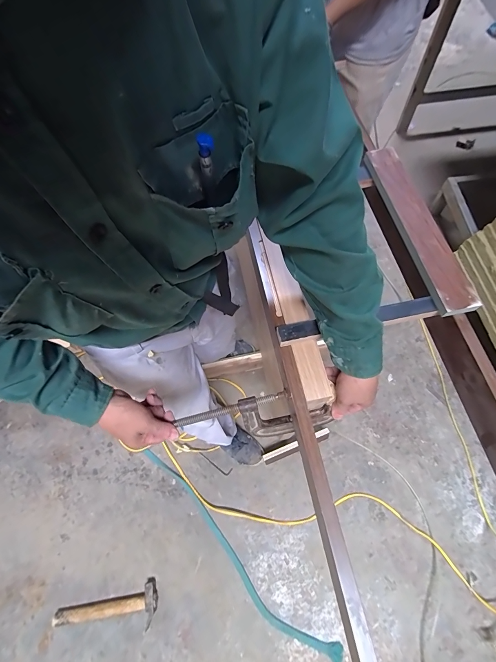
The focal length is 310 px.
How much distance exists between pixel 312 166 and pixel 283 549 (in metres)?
1.167

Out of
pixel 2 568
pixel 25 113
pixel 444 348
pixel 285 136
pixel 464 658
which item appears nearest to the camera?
pixel 25 113

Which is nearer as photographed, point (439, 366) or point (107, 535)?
point (107, 535)

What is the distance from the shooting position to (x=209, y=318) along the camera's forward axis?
64.6 cm

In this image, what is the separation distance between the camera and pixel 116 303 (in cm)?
32.5

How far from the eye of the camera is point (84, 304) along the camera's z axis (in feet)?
0.932

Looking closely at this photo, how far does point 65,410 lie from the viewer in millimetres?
409

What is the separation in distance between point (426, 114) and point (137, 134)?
209.7 cm

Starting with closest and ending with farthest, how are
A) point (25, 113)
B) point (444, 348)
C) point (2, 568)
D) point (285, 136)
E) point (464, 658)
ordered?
point (25, 113)
point (285, 136)
point (444, 348)
point (464, 658)
point (2, 568)

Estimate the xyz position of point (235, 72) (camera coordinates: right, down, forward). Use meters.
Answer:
(-0.009, -0.181, 0.216)

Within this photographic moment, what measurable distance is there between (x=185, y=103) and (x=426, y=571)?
135.2 cm

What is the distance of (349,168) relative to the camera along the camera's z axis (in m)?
0.309

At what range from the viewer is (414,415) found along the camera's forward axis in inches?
46.12

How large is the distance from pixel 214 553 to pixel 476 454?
38.64 inches

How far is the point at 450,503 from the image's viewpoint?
1.055m

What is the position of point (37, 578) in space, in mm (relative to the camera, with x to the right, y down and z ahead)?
(-711, 836, 1043)

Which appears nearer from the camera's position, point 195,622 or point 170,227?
point 170,227

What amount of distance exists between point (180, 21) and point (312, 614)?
1350 millimetres

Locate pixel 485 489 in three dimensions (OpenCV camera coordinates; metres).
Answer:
(0.815, 0.544, 1.060)

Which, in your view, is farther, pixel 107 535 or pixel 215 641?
pixel 107 535

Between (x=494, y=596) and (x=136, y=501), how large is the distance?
1.189 metres

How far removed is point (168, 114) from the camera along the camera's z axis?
0.213 m

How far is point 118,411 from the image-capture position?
438mm
